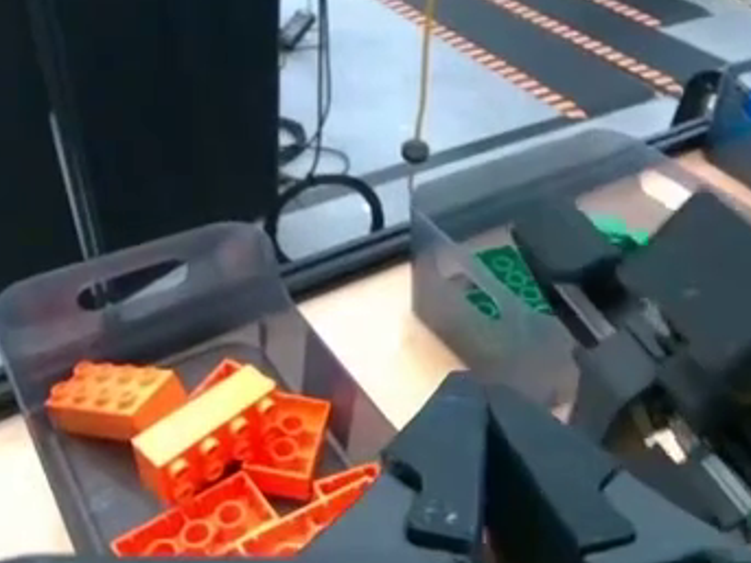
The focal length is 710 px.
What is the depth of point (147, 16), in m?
1.29
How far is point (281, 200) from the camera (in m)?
1.76
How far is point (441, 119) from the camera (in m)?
2.39
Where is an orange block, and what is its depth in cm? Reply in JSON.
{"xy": [108, 399], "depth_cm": 33.6}
